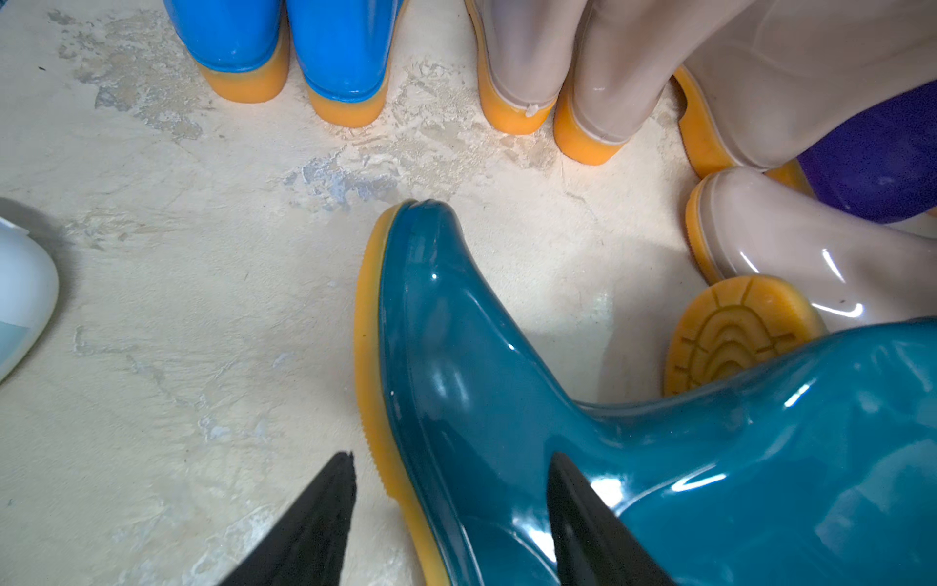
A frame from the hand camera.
Which way, left or right, is the wrong direction to pan the camera to centre the orange-yellow sole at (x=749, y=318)? Return JSON.
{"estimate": "left"}
Turn the image a quarter turn counterclockwise. Which of the orange-yellow sole or the paper-stuffed beige boot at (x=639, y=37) would then be further left? Return JSON.
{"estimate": "the paper-stuffed beige boot"}
For a person standing where the camera is and facing the same way, which hand, right or left, is farther from the paper-stuffed beige boot? Return JSON.
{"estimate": "left"}
With sorted(objs, key=lambda o: -o.x), would the paper-stuffed beige boot appear after or before a detection at the image's centre column? Return JSON.
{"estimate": "before"}
